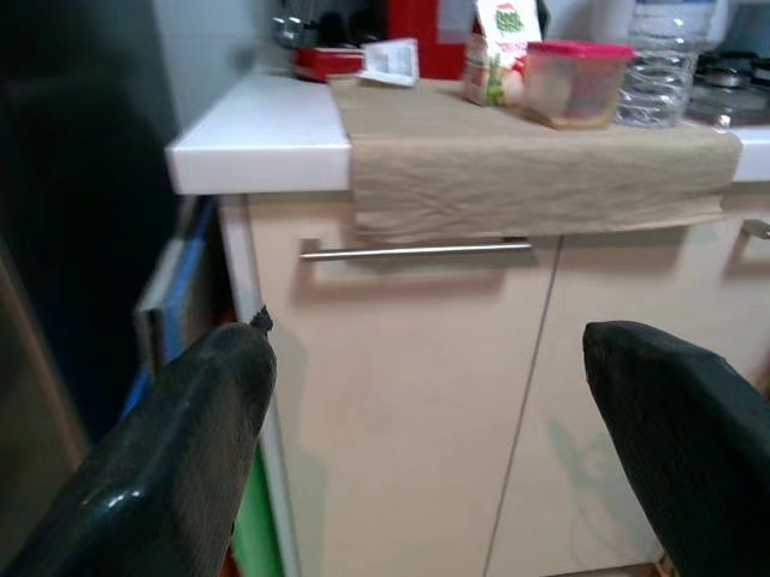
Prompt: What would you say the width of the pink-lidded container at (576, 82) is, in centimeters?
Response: 8.6 centimeters

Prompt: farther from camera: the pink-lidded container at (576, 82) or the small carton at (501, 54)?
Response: the small carton

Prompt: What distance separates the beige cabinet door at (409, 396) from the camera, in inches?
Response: 21.0 inches

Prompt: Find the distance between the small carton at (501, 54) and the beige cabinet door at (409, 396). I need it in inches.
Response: 14.5 inches

